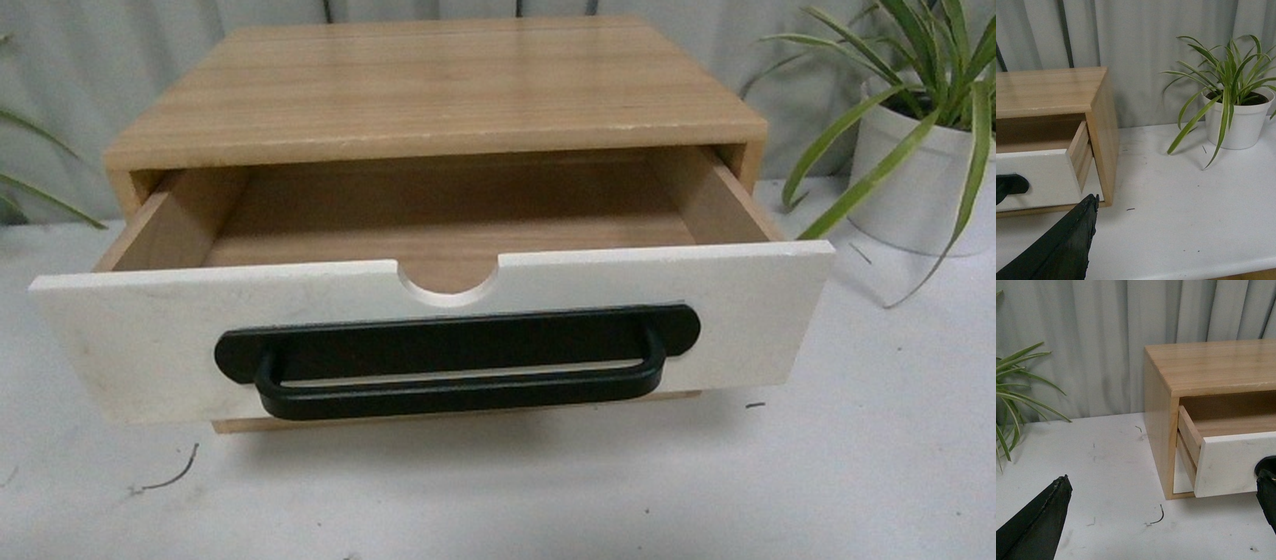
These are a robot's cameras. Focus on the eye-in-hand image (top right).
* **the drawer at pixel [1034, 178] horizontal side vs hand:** left
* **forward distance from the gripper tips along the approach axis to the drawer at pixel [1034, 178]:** 14.3 centimeters
